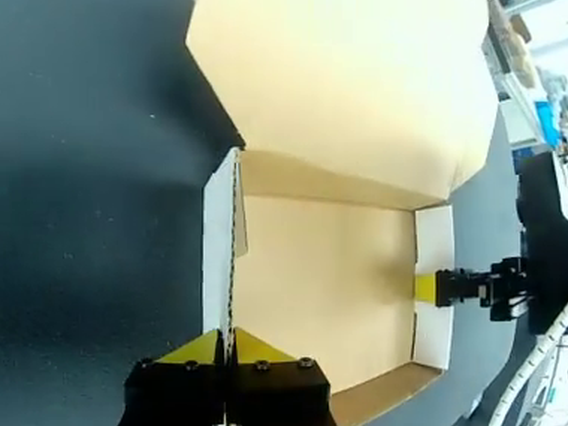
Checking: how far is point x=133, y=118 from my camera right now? 14.4 cm
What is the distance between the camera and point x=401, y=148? 18.3 cm
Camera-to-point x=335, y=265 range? 21.0 cm
